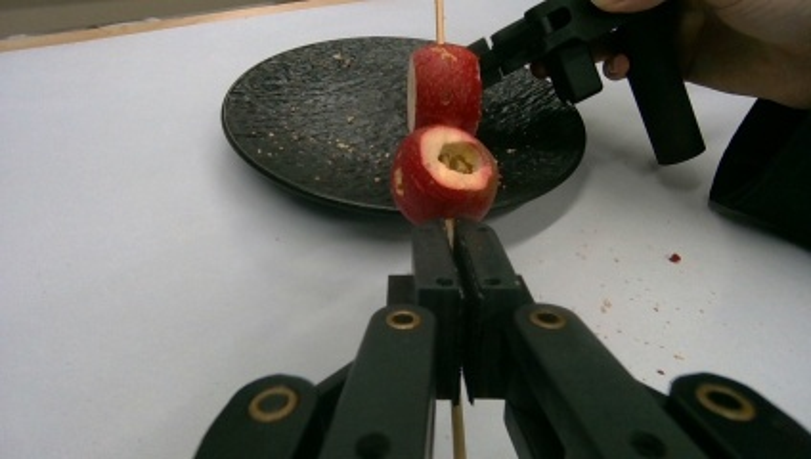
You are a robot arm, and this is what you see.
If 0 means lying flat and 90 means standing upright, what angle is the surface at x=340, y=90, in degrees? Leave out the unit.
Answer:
6
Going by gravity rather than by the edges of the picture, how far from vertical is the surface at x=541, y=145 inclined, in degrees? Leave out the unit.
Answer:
72
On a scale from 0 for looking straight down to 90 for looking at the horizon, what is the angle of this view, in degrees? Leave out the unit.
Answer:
47
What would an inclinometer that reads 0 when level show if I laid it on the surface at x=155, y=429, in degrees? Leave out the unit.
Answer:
0
